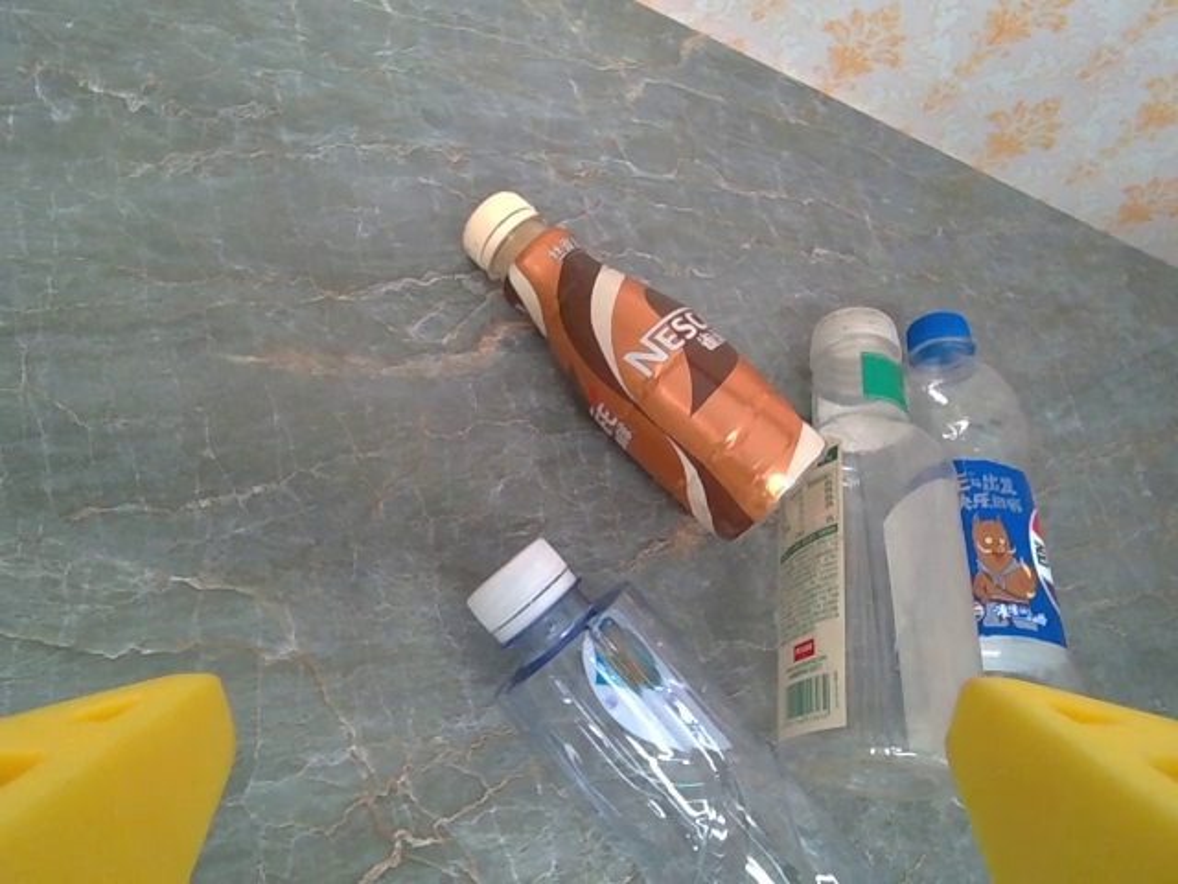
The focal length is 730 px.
Input: I'd like to know the width of the brown-labelled bottle @ (x=665, y=385).
Output: Roughly 50 mm.
Input: The white cap @ (x=529, y=584) — depth?
Output: Roughly 217 mm.
Input: the white cap @ (x=529, y=584), width
Output: Roughly 19 mm.
Input: Say the depth of the blue-labelled bottle @ (x=619, y=708).
Output: Roughly 206 mm.
Input: How do the white cap @ (x=529, y=584) and the brown-labelled bottle @ (x=665, y=385) compare in size? Which is bigger?
Output: The brown-labelled bottle.
Input: Camera-to-blue label @ (x=1016, y=603) range?
Output: Roughly 281 mm.
Input: what depth is the brown-labelled bottle @ (x=665, y=385) at
Output: Roughly 257 mm.
